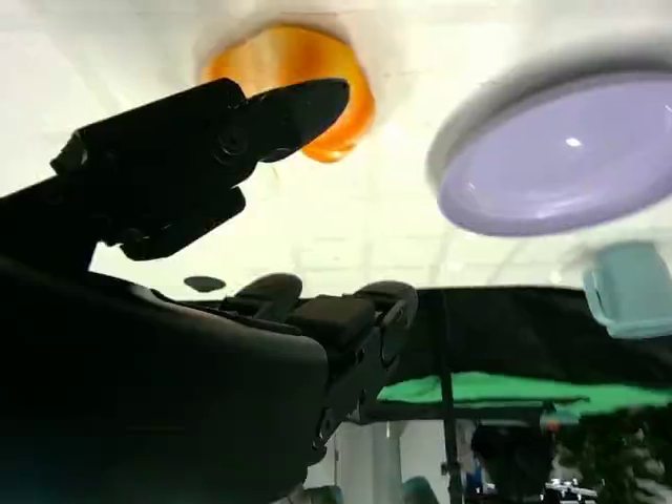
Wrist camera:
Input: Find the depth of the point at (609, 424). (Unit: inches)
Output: It's about 147.3 inches away.
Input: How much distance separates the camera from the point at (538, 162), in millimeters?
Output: Roughly 322 millimeters.
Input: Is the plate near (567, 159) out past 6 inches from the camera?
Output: yes
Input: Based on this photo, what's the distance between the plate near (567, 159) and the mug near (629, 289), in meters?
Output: I get 0.229 meters.
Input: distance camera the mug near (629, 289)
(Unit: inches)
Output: Looks like 17.9 inches.
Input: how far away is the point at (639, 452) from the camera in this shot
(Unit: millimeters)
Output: Depth: 3591 millimeters.
